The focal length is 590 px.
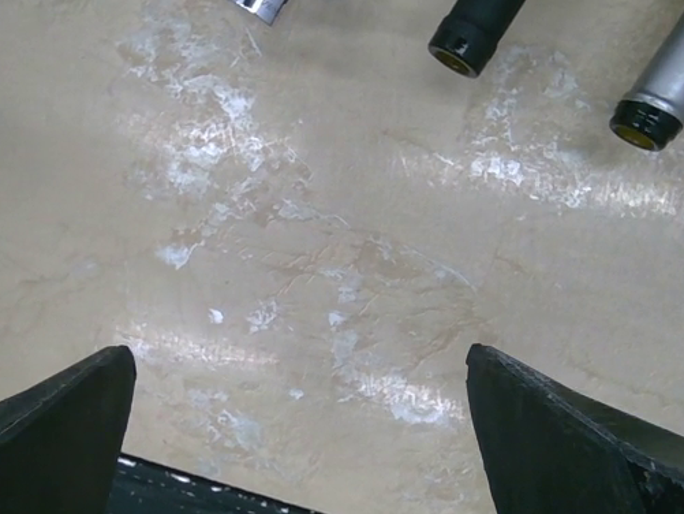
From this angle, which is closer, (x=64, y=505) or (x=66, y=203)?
(x=64, y=505)

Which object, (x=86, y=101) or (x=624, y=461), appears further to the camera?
(x=86, y=101)

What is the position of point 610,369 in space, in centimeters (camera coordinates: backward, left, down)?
(-33.3, -14.8, 6.2)

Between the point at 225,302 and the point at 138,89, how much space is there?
0.489 feet

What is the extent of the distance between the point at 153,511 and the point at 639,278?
1.090 feet

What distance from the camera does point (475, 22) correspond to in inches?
11.16

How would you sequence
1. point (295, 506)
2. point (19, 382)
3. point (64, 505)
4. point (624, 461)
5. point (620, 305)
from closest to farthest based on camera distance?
1. point (624, 461)
2. point (64, 505)
3. point (620, 305)
4. point (295, 506)
5. point (19, 382)

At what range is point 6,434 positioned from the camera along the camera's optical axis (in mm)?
86

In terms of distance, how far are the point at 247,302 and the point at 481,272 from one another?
0.142 meters

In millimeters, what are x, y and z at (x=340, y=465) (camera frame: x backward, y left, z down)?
(-362, 1, 129)

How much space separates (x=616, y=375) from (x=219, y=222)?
0.248 m

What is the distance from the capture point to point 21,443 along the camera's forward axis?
3.52 inches

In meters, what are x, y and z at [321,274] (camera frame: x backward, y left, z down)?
(-0.362, 0.013, 0.011)

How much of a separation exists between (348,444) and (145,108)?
25.0 centimetres

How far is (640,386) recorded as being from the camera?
0.331 meters

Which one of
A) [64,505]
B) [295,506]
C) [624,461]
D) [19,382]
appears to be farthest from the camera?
[19,382]

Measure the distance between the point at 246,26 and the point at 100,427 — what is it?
0.301m

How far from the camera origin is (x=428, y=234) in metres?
0.350

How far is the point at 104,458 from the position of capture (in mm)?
124

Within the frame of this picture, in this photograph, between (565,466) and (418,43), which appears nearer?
(565,466)

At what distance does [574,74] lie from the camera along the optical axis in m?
0.333

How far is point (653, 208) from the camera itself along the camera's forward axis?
32.8cm

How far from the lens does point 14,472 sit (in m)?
0.087
